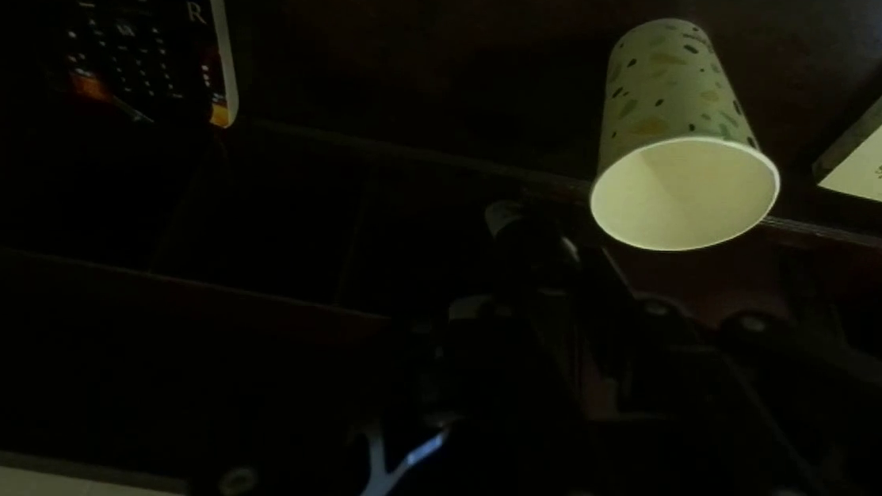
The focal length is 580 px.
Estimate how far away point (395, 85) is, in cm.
39.2
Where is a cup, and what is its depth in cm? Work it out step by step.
Pixel: (686, 185)
Edges: (612, 53), (712, 244)
Span in the image = sqrt((712 - 612)^2 + (244 - 53)^2) = 216 px
Physical span: about 12.1 cm
Depth = focal length * physical span / span in the image = 580 * 12.1 / 216 = 32.5 cm
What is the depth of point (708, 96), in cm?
28.0
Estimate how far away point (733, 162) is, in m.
0.291
